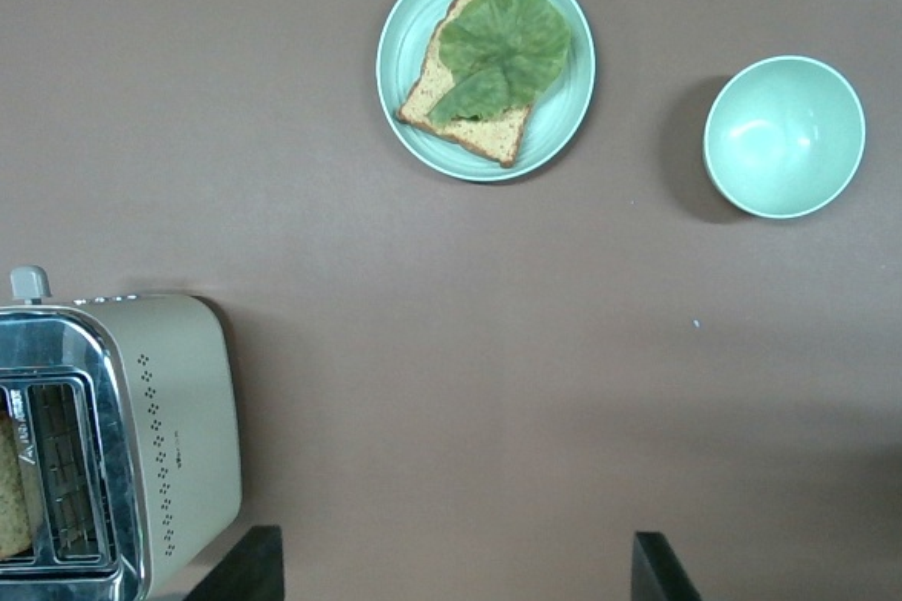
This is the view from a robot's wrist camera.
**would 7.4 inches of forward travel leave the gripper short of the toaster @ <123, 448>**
yes

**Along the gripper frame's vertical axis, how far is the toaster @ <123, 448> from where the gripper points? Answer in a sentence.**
The gripper's vertical error to the toaster @ <123, 448>, expressed in its own frame, is 1.7 inches down.

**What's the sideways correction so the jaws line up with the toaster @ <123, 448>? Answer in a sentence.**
The sideways correction needed to align the end effector with the toaster @ <123, 448> is 10.6 inches to the left.

